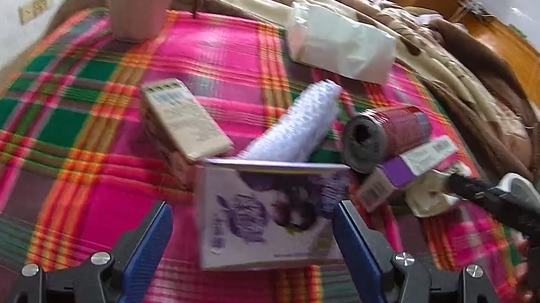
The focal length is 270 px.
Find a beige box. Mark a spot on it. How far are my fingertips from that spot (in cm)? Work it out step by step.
Where the fingertips would meet: at (251, 205), depth ≈ 13.1 cm
Beige box: at (186, 123), depth ≈ 15.8 cm
Ahead = object depth − fingertip depth = 15.8 − 13.1 = 2.7 cm
Right of the fingertips ≈ -3.9 cm
Down from the fingertips ≈ -4.2 cm
Distance = √(ahead² + right² + down²) = √(2.7² + (-3.9)² + (-4.2)²) = 6.3 cm
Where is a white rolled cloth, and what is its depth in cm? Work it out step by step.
Location: (298, 125)
Edge pixels: (282, 116), (314, 149)
Span in the image = √((314 − 282)² + (149 − 116)²) = 46 px
Physical span ≈ 3.3 cm
Depth = focal length × physical span / span in the image = 270 × 3.3 / 46 = 19.4 cm
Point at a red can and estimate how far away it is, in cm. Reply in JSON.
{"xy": [385, 131], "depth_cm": 17.9}
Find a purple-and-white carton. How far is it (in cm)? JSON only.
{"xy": [268, 220], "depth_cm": 11.5}
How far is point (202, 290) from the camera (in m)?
0.121
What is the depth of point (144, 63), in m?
0.242
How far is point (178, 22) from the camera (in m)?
0.322
